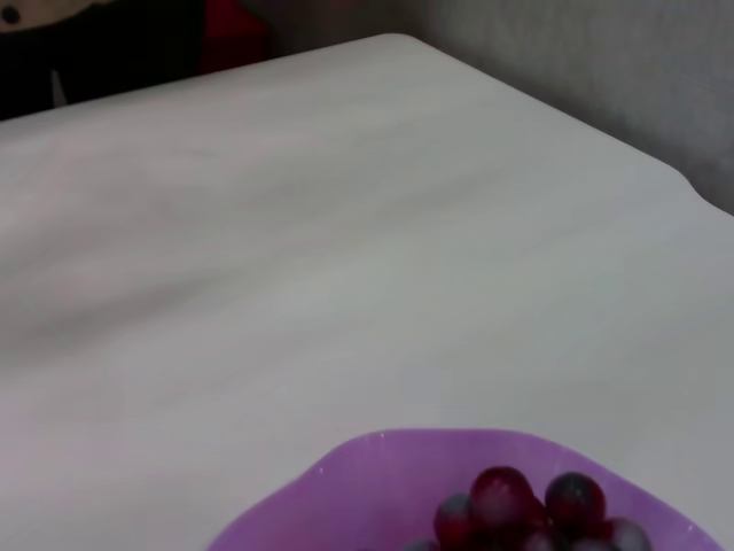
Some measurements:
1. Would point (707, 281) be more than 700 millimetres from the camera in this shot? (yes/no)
No.
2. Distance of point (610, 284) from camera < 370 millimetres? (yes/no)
No.
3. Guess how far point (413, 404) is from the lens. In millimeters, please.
380 millimetres.
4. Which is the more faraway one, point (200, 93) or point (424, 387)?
Point (200, 93).
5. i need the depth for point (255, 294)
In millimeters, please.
448 millimetres.
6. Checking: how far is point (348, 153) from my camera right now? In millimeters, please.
597 millimetres.
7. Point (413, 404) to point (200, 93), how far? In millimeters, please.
433 millimetres.
